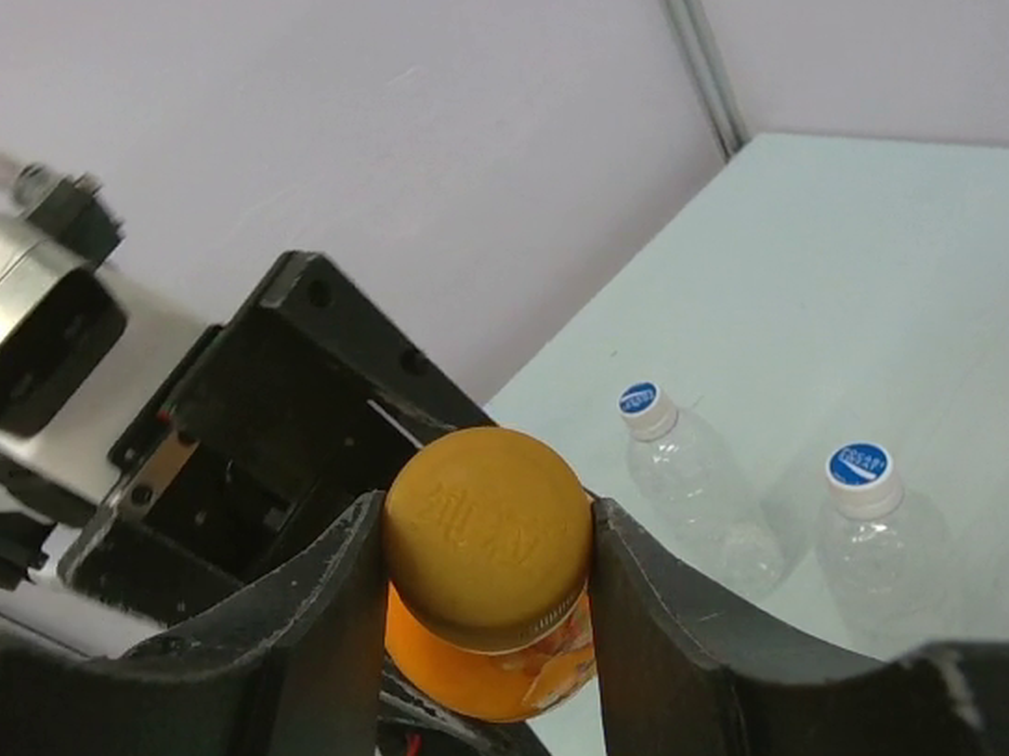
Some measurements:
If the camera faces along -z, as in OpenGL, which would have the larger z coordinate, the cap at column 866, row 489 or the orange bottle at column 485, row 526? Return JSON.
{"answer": "the orange bottle"}

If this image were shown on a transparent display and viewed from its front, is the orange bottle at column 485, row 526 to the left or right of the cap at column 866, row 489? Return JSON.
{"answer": "left"}

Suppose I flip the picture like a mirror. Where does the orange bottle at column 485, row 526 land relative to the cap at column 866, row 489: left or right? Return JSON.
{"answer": "right"}

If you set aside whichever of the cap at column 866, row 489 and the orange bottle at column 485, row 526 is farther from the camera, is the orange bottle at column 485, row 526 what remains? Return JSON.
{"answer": "yes"}

